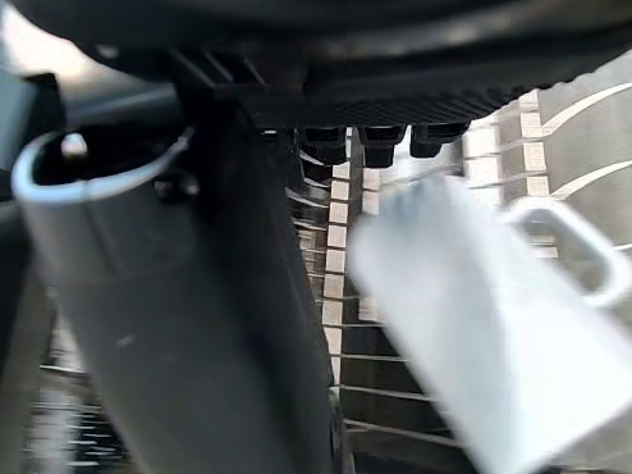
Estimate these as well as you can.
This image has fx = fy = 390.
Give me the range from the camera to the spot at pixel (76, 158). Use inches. 1.9 in
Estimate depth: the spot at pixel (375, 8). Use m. 0.044 m
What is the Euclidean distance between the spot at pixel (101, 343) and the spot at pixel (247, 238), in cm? 2.2 cm
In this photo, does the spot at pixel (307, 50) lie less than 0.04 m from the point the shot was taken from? no
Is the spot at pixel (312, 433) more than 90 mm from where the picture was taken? no
